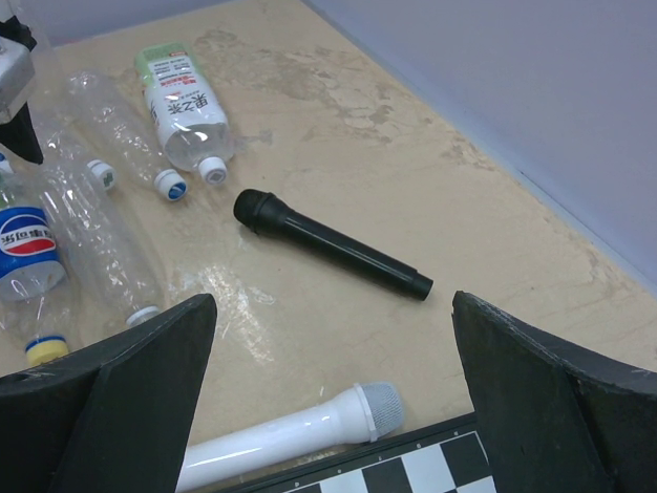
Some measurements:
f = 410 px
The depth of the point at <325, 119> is 603 millimetres.
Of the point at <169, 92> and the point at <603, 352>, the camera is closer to the point at <603, 352>.
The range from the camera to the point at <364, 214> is 509 millimetres.
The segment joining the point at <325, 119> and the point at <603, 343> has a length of 450 millimetres.
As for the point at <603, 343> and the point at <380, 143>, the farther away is the point at <380, 143>.
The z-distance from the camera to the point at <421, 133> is 598 millimetres.
